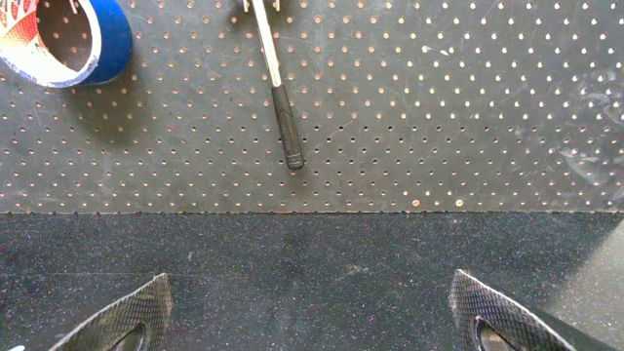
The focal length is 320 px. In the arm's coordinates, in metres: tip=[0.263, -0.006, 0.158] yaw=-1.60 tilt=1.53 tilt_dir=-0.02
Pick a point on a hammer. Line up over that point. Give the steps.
Hammer: at (289, 133)
Spot straight below the gripper: below the image
Error right in the image ≈ -0.027 m
Error up in the image ≈ 0.232 m
Image right, in the arm's axes = (cos(yaw), sin(yaw)) = (cos(-1.60), sin(-1.60)) = (-0.029, -1.000)
Image up, in the arm's axes = (-sin(yaw), cos(yaw)) = (1.000, -0.029)
Move = error right × image right + error up × image up = -0.027 × (-0.029, -1.000) + 0.232 × (1.000, -0.029) = (0.233, 0.020) m
Target = tip + move = (0.263, -0.006) + (0.233, 0.020) = (0.496, 0.014) m
Length of the move = √(0.233² + 0.020²) = 0.234 m
Lined up to begin with (within 0.02 m)? 0.234 ≥ 0.02, so no
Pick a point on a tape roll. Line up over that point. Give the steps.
Tape roll: at (65, 38)
Spot straight below the gripper: below the image
Error right in the image ≈ -0.235 m
Error up in the image ≈ 0.246 m
Image right, in the arm's axes = (cos(yaw), sin(yaw)) = (cos(-1.60), sin(-1.60)) = (-0.029, -1.000)
Image up, in the arm's axes = (-sin(yaw), cos(yaw)) = (1.000, -0.029)
Move = error right × image right + error up × image up = -0.235 × (-0.029, -1.000) + 0.246 × (1.000, -0.029) = (0.253, 0.228) m
Target = tip + move = (0.263, -0.006) + (0.253, 0.228) = (0.516, 0.222) m
Length of the move = √(0.253² + 0.228²) = 0.341 m
Lined up to begin with (within 0.02 m)? 0.341 ≥ 0.02, so no
